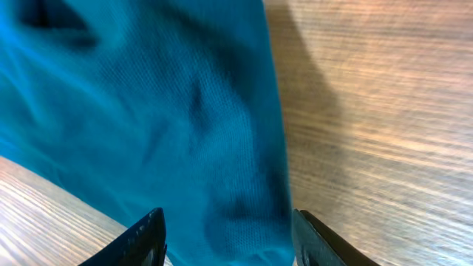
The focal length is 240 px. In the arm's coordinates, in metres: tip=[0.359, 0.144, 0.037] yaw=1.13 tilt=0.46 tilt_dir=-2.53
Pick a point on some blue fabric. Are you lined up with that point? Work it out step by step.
Blue fabric: pixel (140, 109)
Spot straight below the gripper: (258, 187)
Error right in the picture ≈ -0.077 m
Error up in the picture ≈ 0.037 m
Picture right, in the arm's axes = (cos(yaw), sin(yaw)) = (cos(1.13), sin(1.13)) = (0.427, 0.904)
Picture up, in the arm's axes = (-sin(yaw), cos(yaw)) = (-0.904, 0.427)
Move = error right · picture right + error up · picture up = -0.077 · (0.427, 0.904) + 0.037 · (-0.904, 0.427) = (-0.066, -0.054) m
Goal = tip + move = (0.359, 0.144) + (-0.066, -0.054) = (0.293, 0.090) m
Length of the move = √((-0.066)² + (-0.054)²) = 0.085 m
Lined up (within 0.02 m)? 0.085 ≥ 0.02, so no
